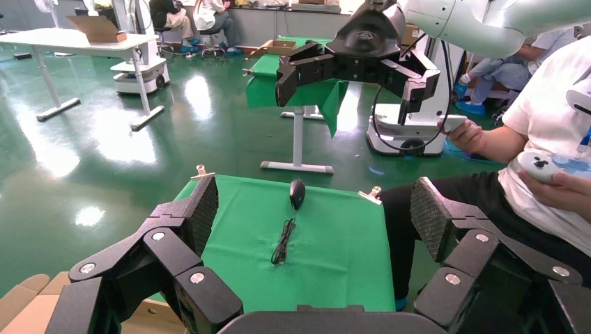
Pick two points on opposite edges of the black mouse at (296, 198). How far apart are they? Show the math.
Actual span ≈ 8.6 cm
Edge pixels: (295, 209), (299, 179)
Apparent span = √((299 - 295)² + (209 - 179)²) = 30 px
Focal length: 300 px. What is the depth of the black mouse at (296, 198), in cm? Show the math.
Depth = focal length × actual span / apparent span = 300 × 8.6 / 30 = 86.0 cm
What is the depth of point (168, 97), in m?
3.26
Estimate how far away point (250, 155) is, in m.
2.37
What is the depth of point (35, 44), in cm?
238.2
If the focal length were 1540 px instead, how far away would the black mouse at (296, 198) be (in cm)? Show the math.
Depth = focal length × actual span / apparent span = 1540 × 8.6 / 30 = 441.5 cm
